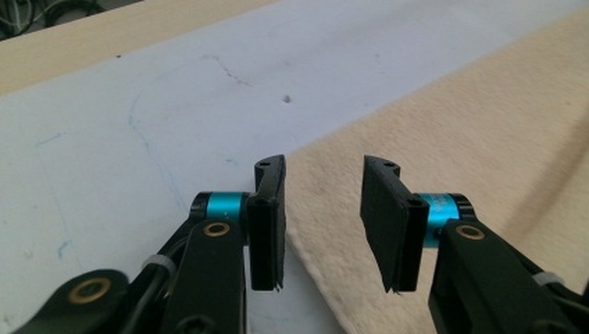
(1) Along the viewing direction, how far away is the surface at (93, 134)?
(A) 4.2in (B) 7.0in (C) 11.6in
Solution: (B)
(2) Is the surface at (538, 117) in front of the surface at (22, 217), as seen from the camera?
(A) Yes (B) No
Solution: (B)
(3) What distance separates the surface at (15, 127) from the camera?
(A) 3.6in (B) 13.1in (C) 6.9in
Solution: (C)
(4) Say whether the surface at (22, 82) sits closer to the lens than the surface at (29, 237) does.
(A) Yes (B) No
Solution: (B)
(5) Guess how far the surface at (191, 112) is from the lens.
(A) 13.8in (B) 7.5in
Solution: (B)
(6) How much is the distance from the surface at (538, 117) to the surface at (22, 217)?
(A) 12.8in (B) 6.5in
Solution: (A)
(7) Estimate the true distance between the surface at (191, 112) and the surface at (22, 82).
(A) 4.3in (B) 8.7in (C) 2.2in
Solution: (A)
